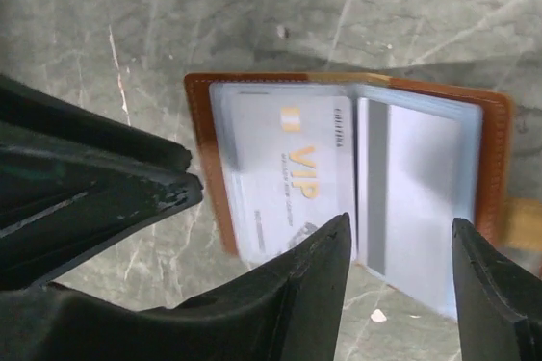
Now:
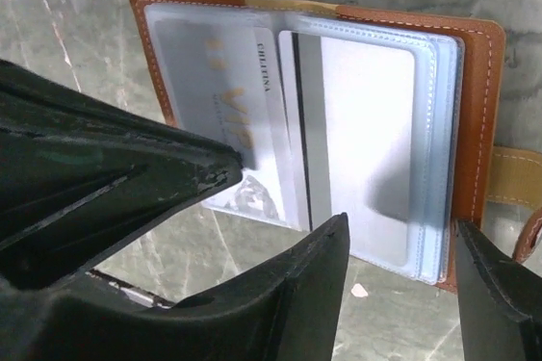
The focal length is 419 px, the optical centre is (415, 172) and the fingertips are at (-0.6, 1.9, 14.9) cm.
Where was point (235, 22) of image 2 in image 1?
[314, 92]
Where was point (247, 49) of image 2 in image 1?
[324, 114]
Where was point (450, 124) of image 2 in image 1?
[472, 172]
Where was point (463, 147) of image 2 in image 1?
[483, 191]
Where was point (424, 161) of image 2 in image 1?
[452, 203]
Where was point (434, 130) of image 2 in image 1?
[460, 176]
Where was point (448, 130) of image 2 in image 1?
[470, 176]
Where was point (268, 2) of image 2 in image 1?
[328, 74]
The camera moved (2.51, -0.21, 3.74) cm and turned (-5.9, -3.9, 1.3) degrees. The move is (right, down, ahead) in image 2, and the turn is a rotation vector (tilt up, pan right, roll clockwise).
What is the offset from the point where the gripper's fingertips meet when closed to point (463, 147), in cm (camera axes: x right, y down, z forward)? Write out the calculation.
Same point in image 1: (483, 191)
Lens distortion: small
Corrected for the turn = (483, 191) rotated by (5.9, 3.9, -1.3) degrees = (513, 146)
Parallax in x = 513 − 463 = 50 px
Pixels from centre = 513 − 415 = 98 px
Depth = (focal length × move right − pixels from centre × move ahead) ÷ parallax = (419 × 2.51 − 98 × 3.74) ÷ 50 = (1051.69 − 366.52) ÷ 50 = 685.17 ÷ 50 = 13.7 cm
Right of the camera = (x − centre x) × depth ÷ focal length = (463 − 415) × 13.7 ÷ 419 = 1.6 cm
Down from the camera = (y − centre y) × depth ÷ focal length = (147 − 172) × 13.7 ÷ 419 = -0.8 cm
Offset = (right, down, depth) − fingertips = (1.6, -0.8, 13.7) − (-0.6, 1.9, 14.9) = (2.2, -2.7, -1.2) cm
Between the fingers? no
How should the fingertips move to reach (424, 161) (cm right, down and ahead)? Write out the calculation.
Same point in image 1: (452, 203)
Lens distortion: small
Corrected for the turn = (452, 203) rotated by (5.9, 3.9, -1.3) degrees = (481, 159)
Parallax in x = 481 − 424 = 57 px
Pixels from centre = 481 − 415 = 66 px
Depth = (focal length × move right − pixels from centre × move ahead) ÷ parallax = (419 × 2.51 − 66 × 3.74) ÷ 57 = (1051.69 − 246.84) ÷ 57 = 804.85 ÷ 57 = 14.1 cm
Right of the camera = (x − centre x) × depth ÷ focal length = (424 − 415) × 14.1 ÷ 419 = 0.3 cm
Down from the camera = (y − centre y) × depth ÷ focal length = (161 − 172) × 14.1 ÷ 419 = -0.4 cm
Offset = (right, down, depth) − fingertips = (0.3, -0.4, 14.1) − (-0.6, 1.9, 14.9) = (0.9, -2.3, -0.8) cm
Between the fingers? no
